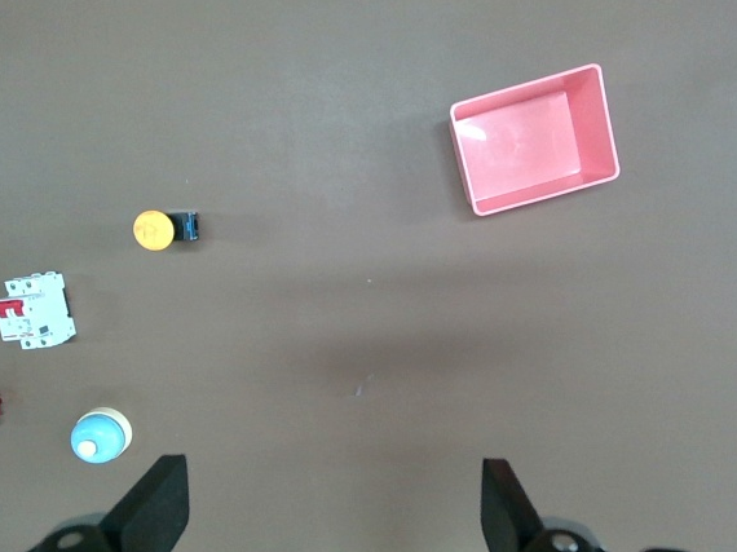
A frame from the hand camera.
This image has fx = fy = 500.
To line the gripper up with the yellow button, it needs to move 0.198 m to the left.
In tool coordinates, the vertical delta from the gripper's pointing axis to the yellow button is 0.084 m up.
Measured along the approach axis, the fingertips are short of the yellow button by 0.330 m.
